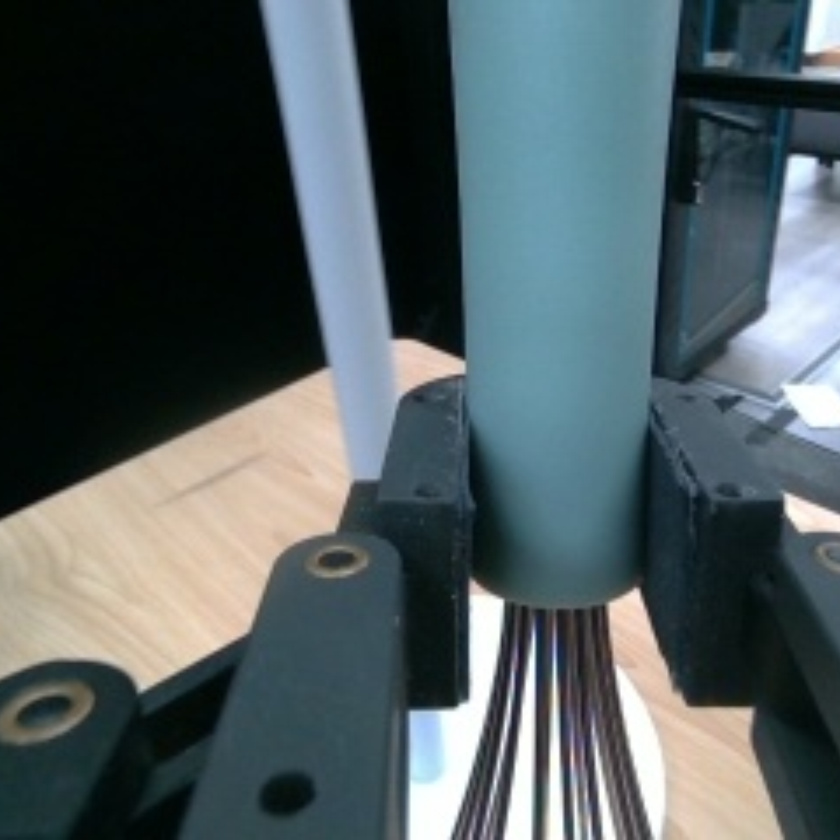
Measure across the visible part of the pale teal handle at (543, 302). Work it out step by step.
Actual size: about 2.2 cm
Edges: (467, 302), (652, 302)
Apparent size = 652 - 467 = 185 px
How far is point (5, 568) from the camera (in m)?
0.488
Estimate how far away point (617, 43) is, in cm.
7.7
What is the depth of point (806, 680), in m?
0.068
